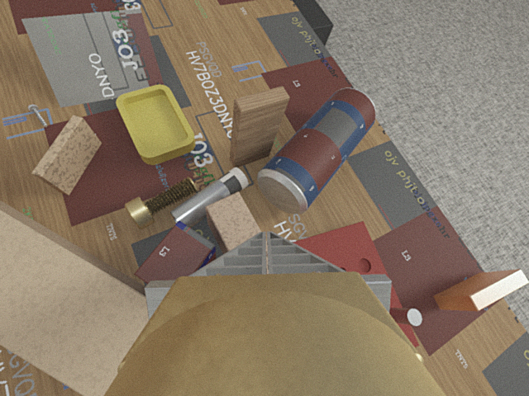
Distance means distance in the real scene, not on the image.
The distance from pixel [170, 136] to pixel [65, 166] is 88 mm.
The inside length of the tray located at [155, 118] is 65 mm.
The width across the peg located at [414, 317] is 11 mm.
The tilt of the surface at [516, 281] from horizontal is 0°.
